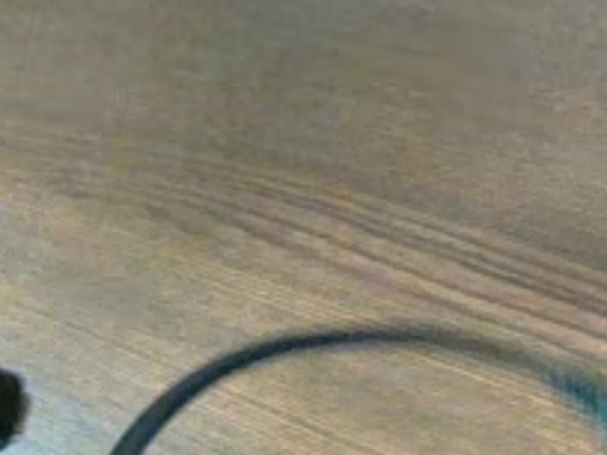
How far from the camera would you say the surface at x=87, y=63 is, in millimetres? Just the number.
542

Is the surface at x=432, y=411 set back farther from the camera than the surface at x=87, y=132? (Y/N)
N

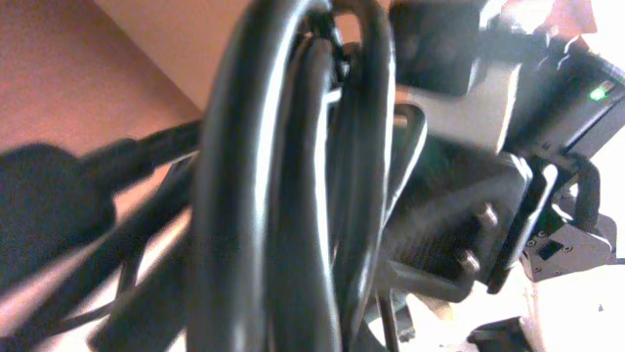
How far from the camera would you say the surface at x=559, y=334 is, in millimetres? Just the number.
305

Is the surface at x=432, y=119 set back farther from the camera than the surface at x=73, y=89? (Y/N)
N

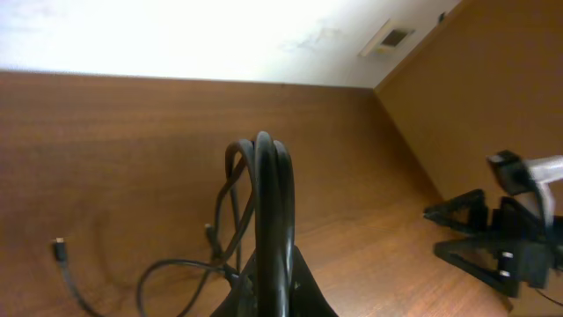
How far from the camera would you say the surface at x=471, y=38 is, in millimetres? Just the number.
805

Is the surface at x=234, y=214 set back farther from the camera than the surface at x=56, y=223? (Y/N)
Y

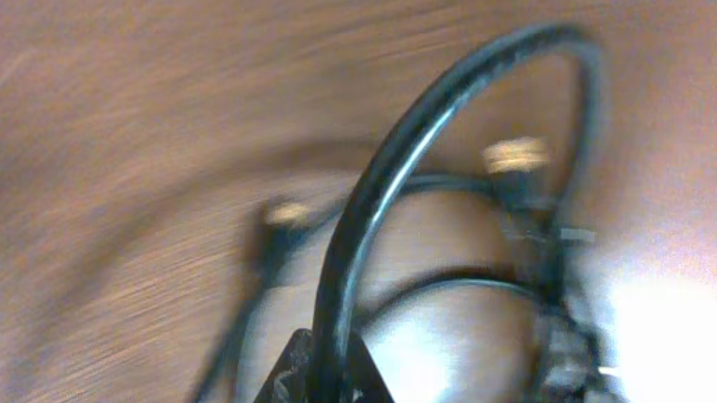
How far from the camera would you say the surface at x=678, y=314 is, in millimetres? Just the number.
296

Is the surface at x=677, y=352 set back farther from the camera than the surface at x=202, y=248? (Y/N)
Y

